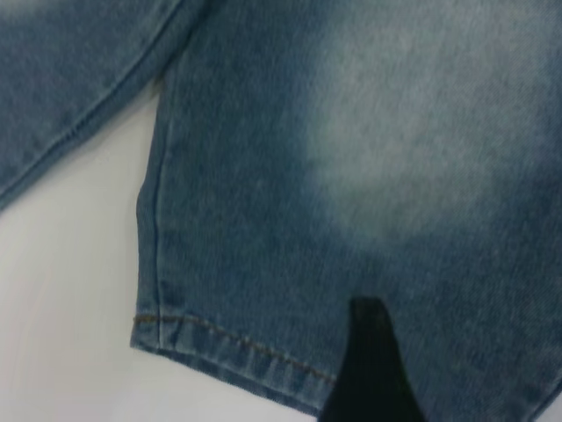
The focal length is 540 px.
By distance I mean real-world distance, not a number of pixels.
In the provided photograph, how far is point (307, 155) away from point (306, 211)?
0.026 m

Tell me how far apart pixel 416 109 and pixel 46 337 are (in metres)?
0.215

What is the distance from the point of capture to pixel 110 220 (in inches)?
10.68

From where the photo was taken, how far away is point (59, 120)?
0.262m

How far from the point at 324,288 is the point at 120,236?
0.105 m

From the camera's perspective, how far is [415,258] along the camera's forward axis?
0.242 meters

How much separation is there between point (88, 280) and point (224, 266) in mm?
73

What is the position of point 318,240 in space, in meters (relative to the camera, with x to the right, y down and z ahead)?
(0.015, 0.011, 0.249)

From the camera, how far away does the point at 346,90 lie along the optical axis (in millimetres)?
244

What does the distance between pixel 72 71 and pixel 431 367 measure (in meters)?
0.216

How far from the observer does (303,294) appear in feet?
0.831

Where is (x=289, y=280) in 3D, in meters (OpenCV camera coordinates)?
(0.001, 0.030, 0.253)

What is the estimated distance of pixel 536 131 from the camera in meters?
0.232

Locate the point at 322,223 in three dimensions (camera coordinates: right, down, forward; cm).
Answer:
(1.7, 0.3, 24.8)

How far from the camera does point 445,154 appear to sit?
0.239 metres

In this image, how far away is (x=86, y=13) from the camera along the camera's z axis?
0.836 ft

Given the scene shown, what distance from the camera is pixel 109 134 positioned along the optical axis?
10.61 inches
